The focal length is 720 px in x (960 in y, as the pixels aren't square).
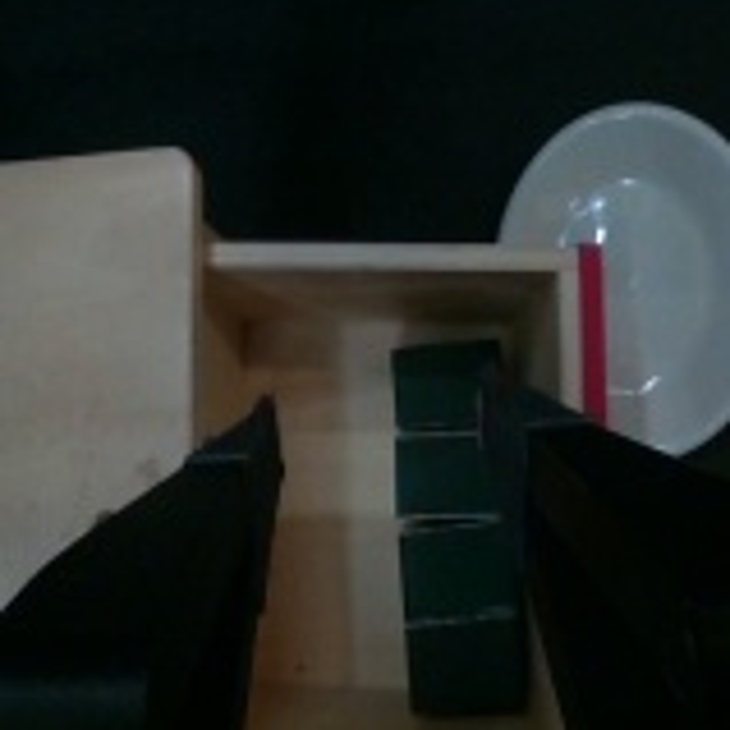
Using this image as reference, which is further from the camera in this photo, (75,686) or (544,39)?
(544,39)

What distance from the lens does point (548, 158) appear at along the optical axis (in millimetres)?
288

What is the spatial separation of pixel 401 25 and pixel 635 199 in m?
0.113

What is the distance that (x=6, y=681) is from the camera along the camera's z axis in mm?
71

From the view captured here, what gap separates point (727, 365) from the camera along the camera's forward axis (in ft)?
0.926

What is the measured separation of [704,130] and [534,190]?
71 mm

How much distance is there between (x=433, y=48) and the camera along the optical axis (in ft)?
1.002

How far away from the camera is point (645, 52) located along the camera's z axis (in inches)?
11.62

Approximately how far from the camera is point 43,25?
32.6cm

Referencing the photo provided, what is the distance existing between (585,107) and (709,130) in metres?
0.049

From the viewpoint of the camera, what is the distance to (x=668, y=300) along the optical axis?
0.931 feet

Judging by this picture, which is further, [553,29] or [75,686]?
[553,29]

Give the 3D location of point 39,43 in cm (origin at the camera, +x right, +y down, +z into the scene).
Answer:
(-15.1, -11.2, 32.6)

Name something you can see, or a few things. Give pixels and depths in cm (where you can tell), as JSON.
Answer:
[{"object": "drawer", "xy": [332, 466]}, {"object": "white plate", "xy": [668, 268], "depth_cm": 28.5}]

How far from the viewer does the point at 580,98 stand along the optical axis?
29.7 centimetres

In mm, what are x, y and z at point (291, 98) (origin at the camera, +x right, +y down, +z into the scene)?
(-32, -88, 311)

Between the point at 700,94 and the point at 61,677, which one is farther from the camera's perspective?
the point at 700,94

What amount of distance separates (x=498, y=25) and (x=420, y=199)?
67 millimetres
